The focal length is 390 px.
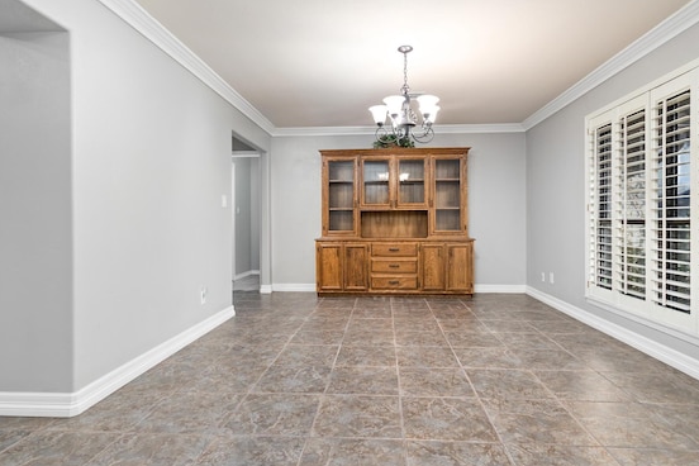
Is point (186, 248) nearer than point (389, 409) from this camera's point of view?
No

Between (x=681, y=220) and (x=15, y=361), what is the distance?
4.19 m

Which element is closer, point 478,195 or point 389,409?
point 389,409

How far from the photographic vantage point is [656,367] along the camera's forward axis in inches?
103

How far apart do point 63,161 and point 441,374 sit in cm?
256

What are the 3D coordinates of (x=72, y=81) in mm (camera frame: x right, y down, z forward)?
(-1494, -818, 2167)

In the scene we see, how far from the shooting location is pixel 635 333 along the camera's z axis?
3.12 m

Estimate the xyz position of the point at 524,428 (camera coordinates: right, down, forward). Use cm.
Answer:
(86, 96, 185)

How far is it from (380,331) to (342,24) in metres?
2.62

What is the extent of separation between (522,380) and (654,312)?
4.38 ft

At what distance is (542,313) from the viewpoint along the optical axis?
432cm

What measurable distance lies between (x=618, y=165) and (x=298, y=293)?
4305 millimetres

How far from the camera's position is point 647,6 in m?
2.53

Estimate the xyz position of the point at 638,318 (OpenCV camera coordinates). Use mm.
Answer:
(2356, 695, 3058)

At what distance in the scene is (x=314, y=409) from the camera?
210cm

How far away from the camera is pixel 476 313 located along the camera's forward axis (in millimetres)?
4368

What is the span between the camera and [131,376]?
2.56 metres

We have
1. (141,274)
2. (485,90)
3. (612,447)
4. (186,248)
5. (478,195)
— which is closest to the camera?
(612,447)

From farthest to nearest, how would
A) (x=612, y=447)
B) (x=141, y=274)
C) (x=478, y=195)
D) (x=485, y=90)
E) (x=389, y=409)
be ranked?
(x=478, y=195)
(x=485, y=90)
(x=141, y=274)
(x=389, y=409)
(x=612, y=447)

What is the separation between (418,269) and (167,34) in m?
3.87

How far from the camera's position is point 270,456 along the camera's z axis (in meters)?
1.68

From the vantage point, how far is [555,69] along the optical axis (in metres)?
3.63
